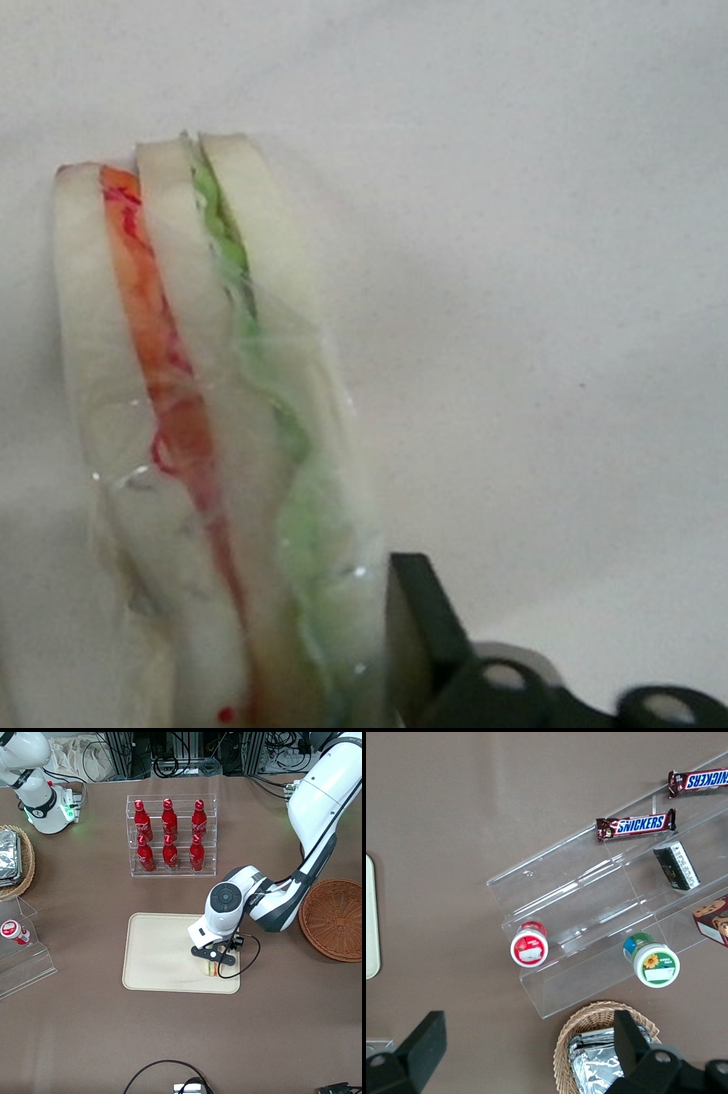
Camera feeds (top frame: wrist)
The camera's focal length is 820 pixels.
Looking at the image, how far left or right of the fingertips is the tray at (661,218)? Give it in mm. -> right by 114
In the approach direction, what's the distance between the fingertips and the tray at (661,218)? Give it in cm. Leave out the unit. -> 4.5
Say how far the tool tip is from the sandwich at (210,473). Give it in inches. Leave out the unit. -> 1.5
